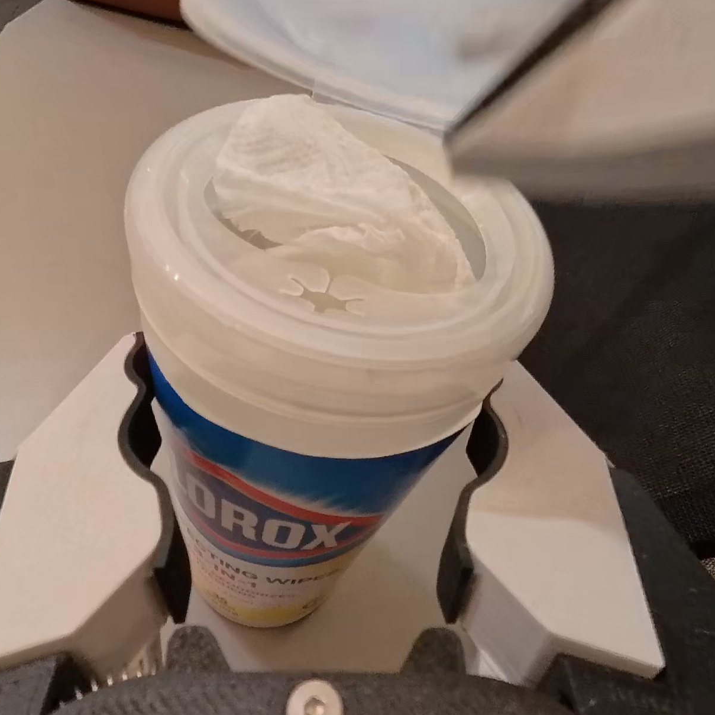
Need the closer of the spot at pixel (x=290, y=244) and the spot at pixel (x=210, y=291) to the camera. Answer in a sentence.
The spot at pixel (x=210, y=291) is closer to the camera.

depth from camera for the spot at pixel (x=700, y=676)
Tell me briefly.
Estimated at 5.8 cm.

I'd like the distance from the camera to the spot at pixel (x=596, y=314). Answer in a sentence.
It's roughly 32.4 cm from the lens.

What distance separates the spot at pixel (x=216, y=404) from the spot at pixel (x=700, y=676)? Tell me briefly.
7.7 cm

